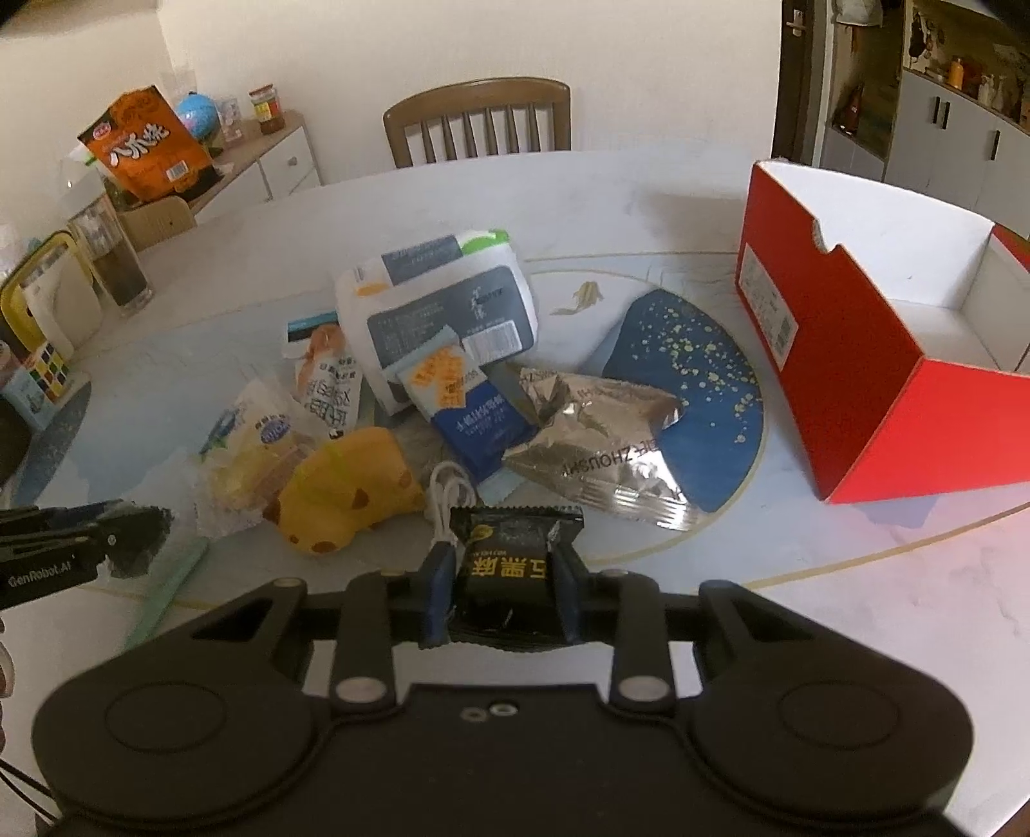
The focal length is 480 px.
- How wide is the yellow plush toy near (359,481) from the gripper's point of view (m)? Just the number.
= 0.043
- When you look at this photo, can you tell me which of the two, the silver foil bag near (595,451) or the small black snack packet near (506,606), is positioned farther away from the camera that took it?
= silver foil bag
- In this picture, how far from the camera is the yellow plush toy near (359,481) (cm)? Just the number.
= 20.9
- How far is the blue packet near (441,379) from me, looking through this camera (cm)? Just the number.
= 25.4
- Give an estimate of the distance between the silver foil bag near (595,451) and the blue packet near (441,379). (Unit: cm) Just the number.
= 9.4
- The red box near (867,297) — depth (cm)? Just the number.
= 16.5
